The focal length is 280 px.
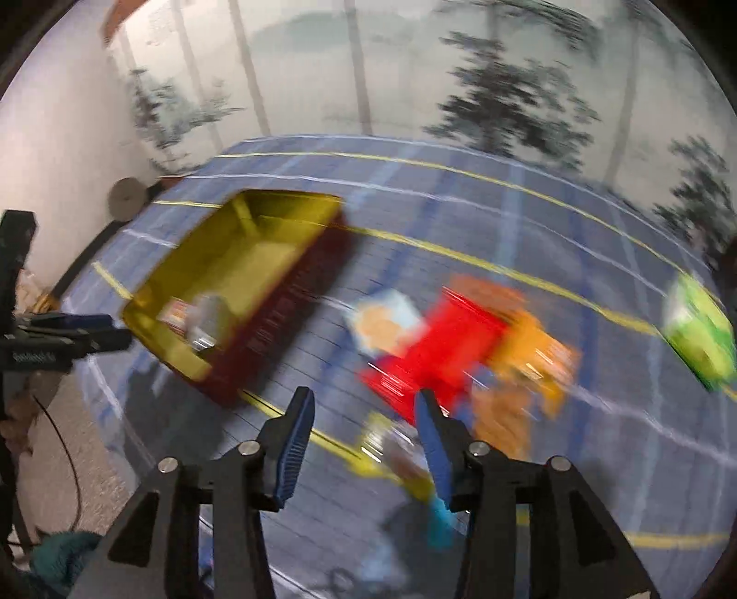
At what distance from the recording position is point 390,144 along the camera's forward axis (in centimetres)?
50.5

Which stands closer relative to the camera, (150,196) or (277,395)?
(277,395)

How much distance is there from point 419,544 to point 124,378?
1.109 feet

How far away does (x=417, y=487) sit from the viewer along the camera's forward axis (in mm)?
158

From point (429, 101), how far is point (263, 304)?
978 millimetres

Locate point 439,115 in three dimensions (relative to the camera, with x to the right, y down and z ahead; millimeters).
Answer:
(269, -719, 785)

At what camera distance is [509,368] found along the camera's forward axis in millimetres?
183

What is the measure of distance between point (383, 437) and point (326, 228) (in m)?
0.194

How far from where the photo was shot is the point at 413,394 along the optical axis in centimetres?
17.5

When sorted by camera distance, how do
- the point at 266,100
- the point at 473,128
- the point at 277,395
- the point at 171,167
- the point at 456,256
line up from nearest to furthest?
1. the point at 277,395
2. the point at 456,256
3. the point at 473,128
4. the point at 266,100
5. the point at 171,167

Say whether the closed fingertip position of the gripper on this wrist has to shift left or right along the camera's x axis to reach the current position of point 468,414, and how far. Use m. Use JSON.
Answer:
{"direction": "right", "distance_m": 0.065}

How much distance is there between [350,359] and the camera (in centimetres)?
22.7

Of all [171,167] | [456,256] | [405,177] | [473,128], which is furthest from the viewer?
[171,167]

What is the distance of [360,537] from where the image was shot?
146mm

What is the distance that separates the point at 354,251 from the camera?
30.4 cm

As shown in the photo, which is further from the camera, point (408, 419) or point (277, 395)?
point (277, 395)

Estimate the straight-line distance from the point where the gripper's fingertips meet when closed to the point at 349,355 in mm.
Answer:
100

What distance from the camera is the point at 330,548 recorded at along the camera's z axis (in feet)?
0.465

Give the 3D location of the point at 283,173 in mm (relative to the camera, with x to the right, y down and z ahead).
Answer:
(-149, -271, 465)

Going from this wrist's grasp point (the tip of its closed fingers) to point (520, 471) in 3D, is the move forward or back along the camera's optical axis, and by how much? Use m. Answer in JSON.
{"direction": "back", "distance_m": 0.065}

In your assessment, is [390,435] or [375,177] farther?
[375,177]

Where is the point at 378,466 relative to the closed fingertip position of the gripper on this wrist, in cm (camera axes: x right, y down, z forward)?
(0.9, 5.7, 3.3)

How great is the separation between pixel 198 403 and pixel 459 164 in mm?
516

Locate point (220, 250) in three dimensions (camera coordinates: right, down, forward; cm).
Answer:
(-19.2, -9.2, 34.0)

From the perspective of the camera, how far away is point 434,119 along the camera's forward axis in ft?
2.653

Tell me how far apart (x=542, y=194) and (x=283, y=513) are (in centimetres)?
52.3

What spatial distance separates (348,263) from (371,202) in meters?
0.125
